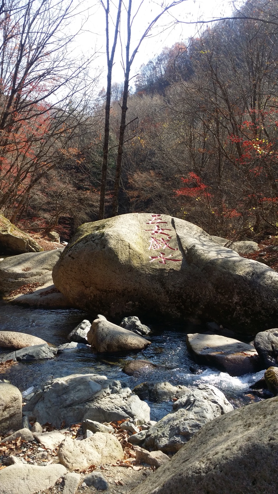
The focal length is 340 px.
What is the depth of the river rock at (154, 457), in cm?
263.7
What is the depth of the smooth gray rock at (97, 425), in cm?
306.6
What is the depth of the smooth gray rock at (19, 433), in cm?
289.5
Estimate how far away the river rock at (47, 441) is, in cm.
293.8
